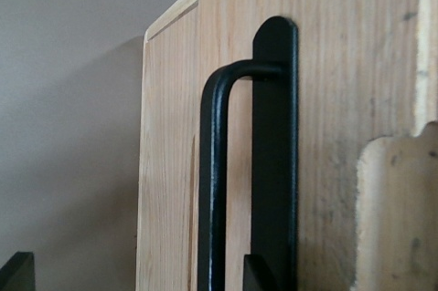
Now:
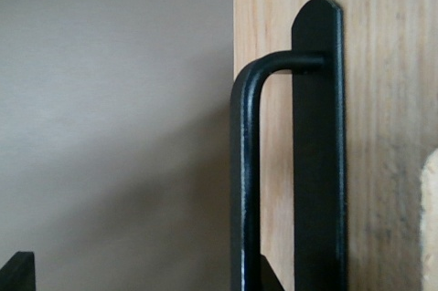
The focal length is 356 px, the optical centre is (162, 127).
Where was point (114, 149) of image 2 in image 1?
out of view
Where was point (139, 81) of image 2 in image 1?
out of view
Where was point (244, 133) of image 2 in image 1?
moved
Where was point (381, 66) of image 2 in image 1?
moved
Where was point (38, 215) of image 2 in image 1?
out of view
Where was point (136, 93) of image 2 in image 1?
out of view
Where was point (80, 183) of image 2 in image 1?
out of view
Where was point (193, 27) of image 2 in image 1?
out of view
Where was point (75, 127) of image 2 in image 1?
out of view
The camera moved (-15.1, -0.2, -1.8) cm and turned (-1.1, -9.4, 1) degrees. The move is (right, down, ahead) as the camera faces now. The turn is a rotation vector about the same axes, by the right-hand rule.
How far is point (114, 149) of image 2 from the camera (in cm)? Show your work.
Match in image 1: out of view, so can't triangulate
Estimated depth ≈ 37.1 cm
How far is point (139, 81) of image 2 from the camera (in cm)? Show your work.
Match in image 1: out of view, so can't triangulate
Estimated depth ≈ 37.5 cm
